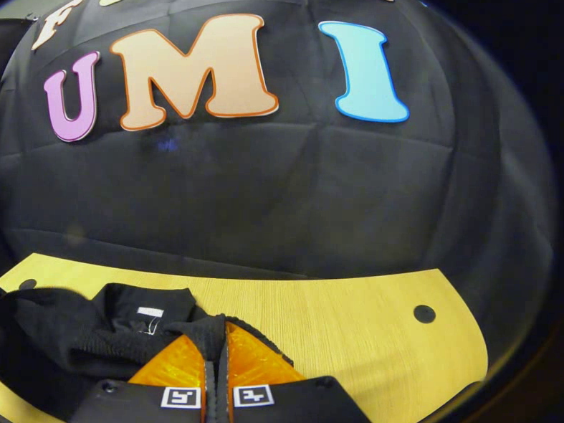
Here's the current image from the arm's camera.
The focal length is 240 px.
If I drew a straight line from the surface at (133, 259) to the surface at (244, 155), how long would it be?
0.426 m
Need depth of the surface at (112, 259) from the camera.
0.530 m
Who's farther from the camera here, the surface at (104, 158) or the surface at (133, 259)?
The surface at (133, 259)
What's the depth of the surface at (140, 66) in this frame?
0.371 m
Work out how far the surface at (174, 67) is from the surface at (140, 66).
0.089 m
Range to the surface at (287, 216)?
0.489 m
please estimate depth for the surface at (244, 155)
0.455 m
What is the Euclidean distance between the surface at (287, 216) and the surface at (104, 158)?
0.466 m
